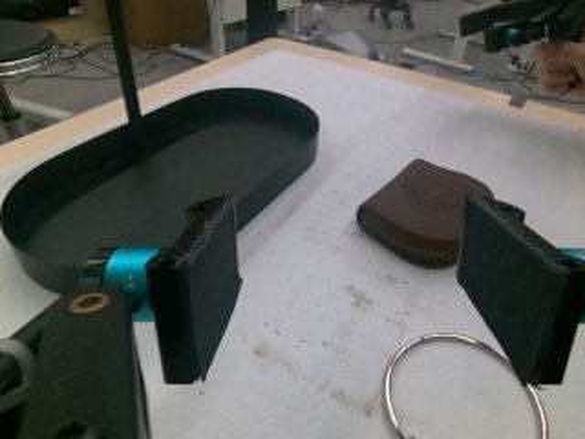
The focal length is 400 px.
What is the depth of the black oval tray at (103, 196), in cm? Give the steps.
True span ≈ 28.4 cm
Opposite edges: (15, 250), (314, 117)
Apparent span = √((314 − 15)² + (250 − 117)²) = 327 px
Distance from the camera = focal length × true span ÷ apparent span = 400 × 28.4 ÷ 327 = 34.7 cm
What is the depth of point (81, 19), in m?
2.30
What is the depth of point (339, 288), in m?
0.28
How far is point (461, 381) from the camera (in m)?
0.23
